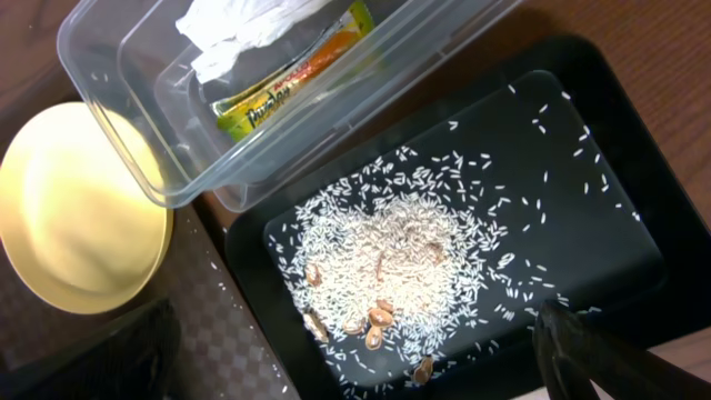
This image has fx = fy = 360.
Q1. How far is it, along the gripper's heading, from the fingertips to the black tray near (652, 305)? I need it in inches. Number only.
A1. 4.4

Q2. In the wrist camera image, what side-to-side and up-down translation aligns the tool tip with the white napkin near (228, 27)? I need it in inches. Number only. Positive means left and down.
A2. (3.6, -3.0)

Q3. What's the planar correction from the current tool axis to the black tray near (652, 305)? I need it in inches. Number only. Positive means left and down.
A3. (-7.6, 3.4)

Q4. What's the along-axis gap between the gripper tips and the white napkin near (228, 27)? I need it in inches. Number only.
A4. 8.5

